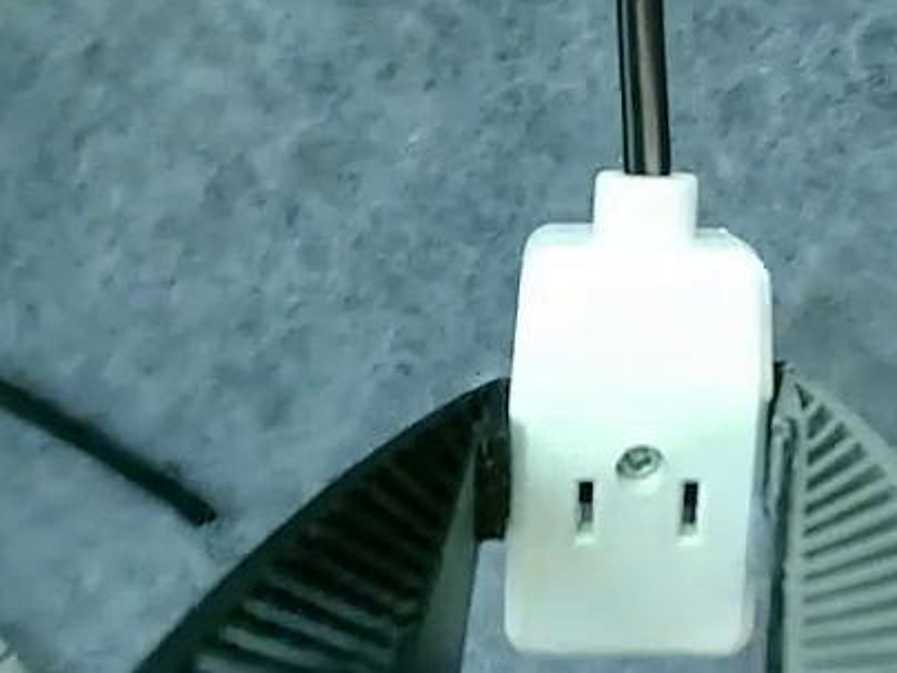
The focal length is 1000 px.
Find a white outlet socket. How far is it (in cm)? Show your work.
Location: (642, 303)
Edge pixels: (511, 410), (762, 418)
Size in the image = √((762 - 511)² + (418 - 410)²) = 251 px
Physical size ≈ 3.0 cm
Distance from the camera = focal length · physical size / size in the image = 1000 · 3.0 / 251 = 12.0 cm
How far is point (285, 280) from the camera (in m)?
0.17
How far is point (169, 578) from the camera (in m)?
0.18
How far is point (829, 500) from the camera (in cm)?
10.4
